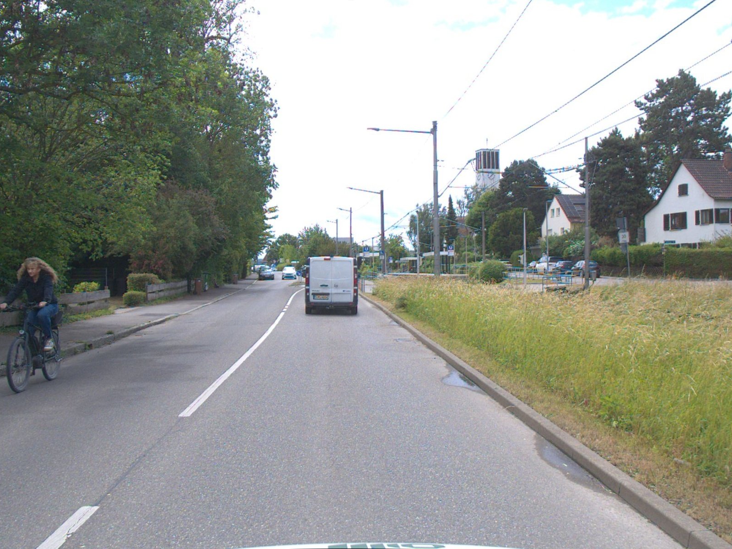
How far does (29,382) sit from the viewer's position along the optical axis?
33.2 feet

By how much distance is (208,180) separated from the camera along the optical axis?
45665 mm

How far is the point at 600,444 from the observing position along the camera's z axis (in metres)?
6.27

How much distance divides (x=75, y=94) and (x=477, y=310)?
34.5 feet

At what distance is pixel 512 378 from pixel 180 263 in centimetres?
3280

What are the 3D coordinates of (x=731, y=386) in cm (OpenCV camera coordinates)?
(307, 90, 630)

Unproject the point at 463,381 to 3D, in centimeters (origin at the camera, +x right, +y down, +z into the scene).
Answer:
(137, 143, 1046)

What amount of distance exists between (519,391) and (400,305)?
16145mm

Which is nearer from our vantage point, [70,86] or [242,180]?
[70,86]

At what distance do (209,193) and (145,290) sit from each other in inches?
424

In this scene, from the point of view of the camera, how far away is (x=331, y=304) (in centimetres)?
2461

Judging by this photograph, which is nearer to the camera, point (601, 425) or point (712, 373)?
point (712, 373)

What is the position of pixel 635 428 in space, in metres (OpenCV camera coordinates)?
(2.45, 1.33, 6.77)

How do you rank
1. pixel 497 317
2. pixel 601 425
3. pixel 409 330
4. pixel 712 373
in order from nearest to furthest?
pixel 712 373, pixel 601 425, pixel 497 317, pixel 409 330

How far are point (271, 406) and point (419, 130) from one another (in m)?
33.6

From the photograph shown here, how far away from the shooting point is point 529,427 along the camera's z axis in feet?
24.0

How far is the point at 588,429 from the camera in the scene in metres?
6.77

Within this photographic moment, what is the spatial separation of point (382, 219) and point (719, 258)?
3145cm

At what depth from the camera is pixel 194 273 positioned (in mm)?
44614

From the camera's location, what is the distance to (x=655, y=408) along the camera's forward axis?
6.71 m

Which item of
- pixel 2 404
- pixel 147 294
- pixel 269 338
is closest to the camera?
pixel 2 404

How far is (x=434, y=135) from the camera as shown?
133 feet

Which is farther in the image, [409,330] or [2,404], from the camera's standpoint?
[409,330]
